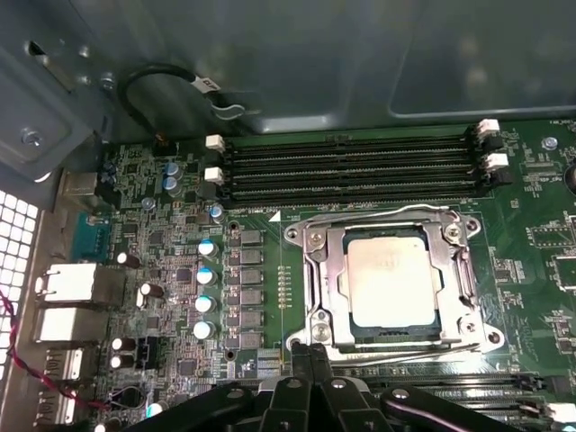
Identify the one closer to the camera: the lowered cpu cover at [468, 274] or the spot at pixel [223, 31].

the spot at pixel [223, 31]

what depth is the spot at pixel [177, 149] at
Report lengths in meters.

0.213 meters

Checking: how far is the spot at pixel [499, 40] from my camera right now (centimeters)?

15.2 centimeters

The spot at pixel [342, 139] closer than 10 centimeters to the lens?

nope

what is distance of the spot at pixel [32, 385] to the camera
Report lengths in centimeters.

15.4 centimeters

